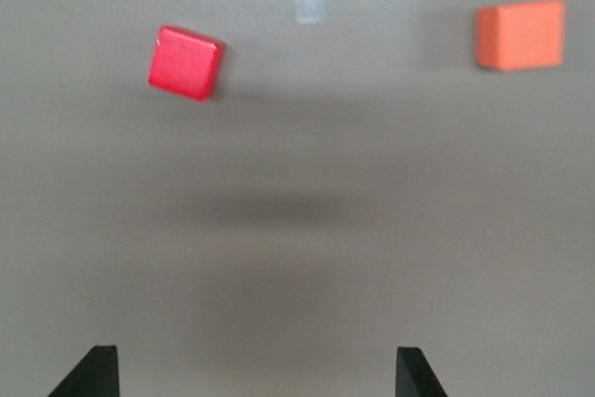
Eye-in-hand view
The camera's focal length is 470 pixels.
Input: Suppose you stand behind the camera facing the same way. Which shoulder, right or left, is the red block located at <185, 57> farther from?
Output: right
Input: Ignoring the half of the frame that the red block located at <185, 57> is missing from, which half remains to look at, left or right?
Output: left
